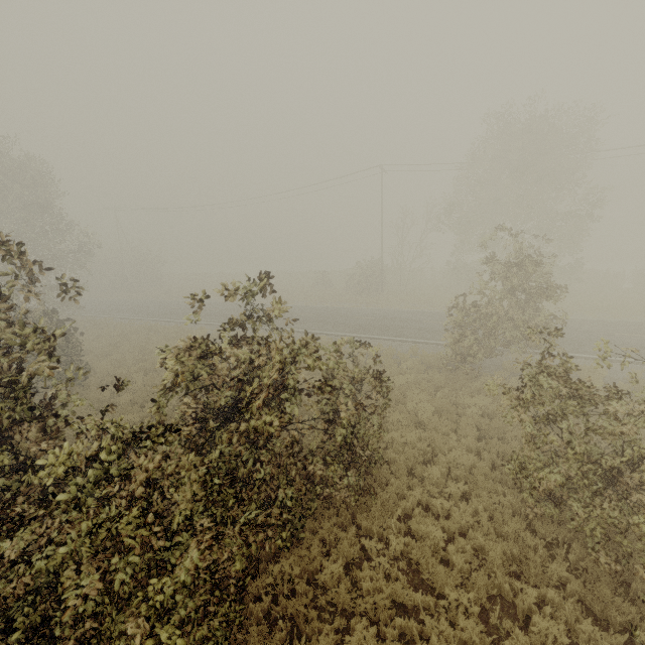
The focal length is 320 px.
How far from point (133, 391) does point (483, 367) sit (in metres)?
16.3

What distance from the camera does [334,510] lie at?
25.5ft

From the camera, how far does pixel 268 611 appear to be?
5.98m

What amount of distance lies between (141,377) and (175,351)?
12525mm

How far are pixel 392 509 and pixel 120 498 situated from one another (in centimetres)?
598

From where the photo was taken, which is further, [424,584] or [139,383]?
[139,383]

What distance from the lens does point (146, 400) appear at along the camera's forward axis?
1391cm

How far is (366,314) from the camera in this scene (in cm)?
2467

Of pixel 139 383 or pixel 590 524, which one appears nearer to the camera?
pixel 590 524

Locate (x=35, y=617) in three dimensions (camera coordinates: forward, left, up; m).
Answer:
(3.69, 3.28, -3.38)

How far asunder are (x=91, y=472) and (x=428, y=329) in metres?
19.4

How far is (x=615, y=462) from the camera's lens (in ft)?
19.1

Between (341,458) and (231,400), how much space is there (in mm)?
3623

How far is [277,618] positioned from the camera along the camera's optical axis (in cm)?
586

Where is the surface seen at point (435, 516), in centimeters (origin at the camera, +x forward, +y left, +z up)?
(762, -268, -458)

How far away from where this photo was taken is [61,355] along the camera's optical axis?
1471 centimetres

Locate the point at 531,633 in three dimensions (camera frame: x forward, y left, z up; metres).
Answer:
(5.33, -3.46, -5.14)

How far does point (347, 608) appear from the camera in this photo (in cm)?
585

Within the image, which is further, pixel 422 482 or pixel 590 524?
pixel 422 482

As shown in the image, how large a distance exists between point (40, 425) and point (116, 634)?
335 cm

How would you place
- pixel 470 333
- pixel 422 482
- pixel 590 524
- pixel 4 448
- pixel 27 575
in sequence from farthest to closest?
pixel 470 333, pixel 422 482, pixel 590 524, pixel 4 448, pixel 27 575

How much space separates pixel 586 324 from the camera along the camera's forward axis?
19.3 m

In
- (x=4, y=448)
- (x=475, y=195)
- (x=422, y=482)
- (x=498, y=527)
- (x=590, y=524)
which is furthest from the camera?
(x=475, y=195)
